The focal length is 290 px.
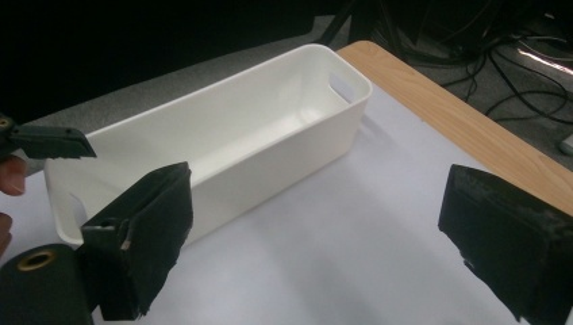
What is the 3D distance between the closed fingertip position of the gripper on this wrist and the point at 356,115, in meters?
0.186

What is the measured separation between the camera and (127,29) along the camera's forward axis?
1.021 metres

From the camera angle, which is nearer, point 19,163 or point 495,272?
point 495,272

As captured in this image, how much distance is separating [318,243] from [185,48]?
3.692 feet

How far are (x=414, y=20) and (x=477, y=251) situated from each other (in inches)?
59.28

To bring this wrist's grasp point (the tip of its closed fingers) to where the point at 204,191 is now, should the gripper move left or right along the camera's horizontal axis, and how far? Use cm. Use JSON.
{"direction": "left", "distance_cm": 7.2}

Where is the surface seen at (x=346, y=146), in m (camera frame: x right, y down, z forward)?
(0.067, -0.017, 0.326)

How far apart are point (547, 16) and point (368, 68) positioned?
1796mm

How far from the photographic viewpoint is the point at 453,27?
1.253 metres

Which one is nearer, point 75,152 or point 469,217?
point 469,217

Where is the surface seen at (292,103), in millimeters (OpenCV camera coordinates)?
(8, -72, 362)

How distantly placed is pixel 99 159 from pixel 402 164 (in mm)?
311

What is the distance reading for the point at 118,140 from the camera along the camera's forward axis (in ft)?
0.852

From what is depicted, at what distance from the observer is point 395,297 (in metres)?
0.257

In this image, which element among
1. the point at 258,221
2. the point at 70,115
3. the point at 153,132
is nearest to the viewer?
the point at 153,132

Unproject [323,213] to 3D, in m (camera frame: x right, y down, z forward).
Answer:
(0.039, 0.053, 0.305)

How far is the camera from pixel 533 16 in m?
1.523

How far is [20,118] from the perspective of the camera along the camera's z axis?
1.067 meters

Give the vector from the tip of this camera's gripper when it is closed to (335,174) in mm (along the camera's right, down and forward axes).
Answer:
(48, 7, 220)

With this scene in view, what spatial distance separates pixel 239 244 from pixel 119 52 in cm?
107.3

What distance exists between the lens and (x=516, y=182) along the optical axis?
344 millimetres

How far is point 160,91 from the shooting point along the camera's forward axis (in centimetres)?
133.8

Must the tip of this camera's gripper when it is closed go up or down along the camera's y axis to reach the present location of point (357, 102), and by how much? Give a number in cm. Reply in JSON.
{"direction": "up", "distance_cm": 6.0}

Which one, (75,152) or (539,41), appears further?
(539,41)

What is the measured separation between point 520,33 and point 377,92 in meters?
1.686

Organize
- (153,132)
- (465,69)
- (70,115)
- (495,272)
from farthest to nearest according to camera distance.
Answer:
(465,69)
(70,115)
(153,132)
(495,272)

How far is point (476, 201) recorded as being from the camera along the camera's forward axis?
7.6 centimetres
